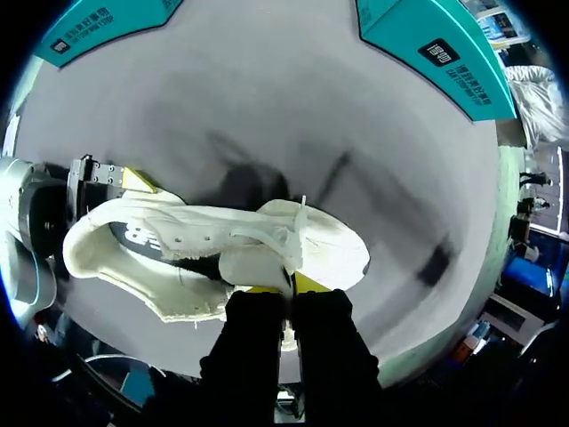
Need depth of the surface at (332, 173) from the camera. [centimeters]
About 20.7 cm
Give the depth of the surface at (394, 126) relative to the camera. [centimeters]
About 21.4 cm
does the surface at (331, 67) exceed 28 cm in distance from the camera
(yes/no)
No
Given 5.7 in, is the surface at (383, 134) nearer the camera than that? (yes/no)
No
